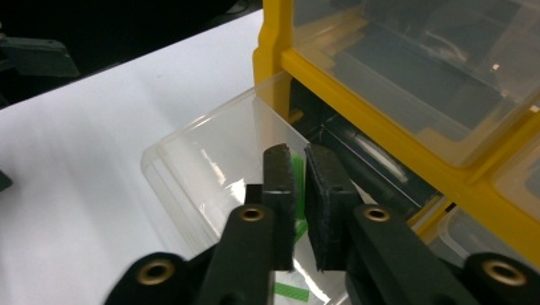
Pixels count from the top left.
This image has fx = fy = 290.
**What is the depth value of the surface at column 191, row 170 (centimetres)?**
From where the picture was taken, the surface at column 191, row 170 is about 18.6 centimetres away.

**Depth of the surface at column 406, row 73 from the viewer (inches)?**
In this image, the depth of the surface at column 406, row 73 is roughly 4.9 inches.

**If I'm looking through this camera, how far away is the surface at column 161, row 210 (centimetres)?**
Measured from the camera, the surface at column 161, row 210 is 24.4 centimetres away.

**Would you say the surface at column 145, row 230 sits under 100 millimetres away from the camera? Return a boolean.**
false

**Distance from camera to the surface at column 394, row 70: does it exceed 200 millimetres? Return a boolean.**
false

